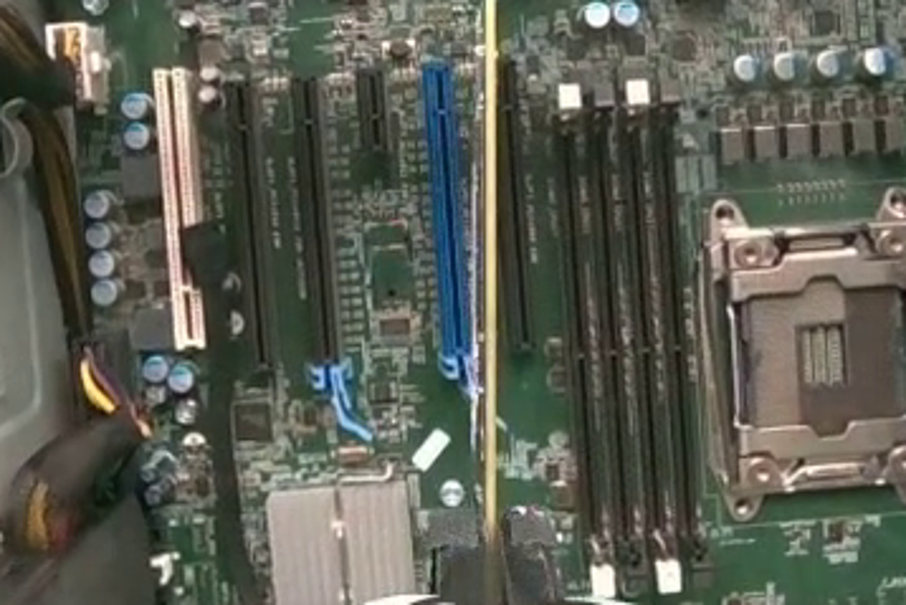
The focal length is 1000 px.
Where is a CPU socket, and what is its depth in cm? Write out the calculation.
Pixel: (823, 312)
Edge pixels: (814, 227), (832, 487)
Size in pixels = √((832 - 814)² + (487 - 227)²) = 261 px
Real size ≈ 8.2 cm
Depth = focal length × real size / size in pixels = 1000 × 8.2 / 261 = 31.4 cm
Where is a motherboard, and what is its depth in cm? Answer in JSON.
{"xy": [790, 393], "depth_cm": 31.4}
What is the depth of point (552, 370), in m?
0.316
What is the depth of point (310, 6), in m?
0.313
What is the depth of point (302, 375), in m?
0.317
